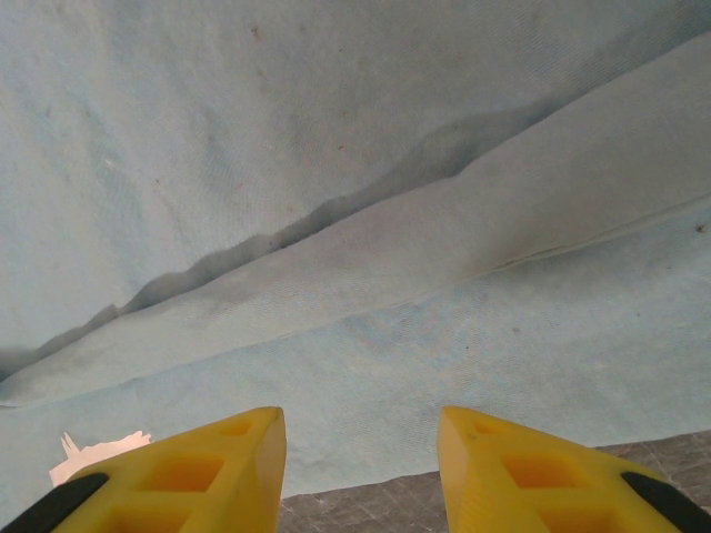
the point at (82, 291) to the point at (399, 36) depth separation	8 centimeters
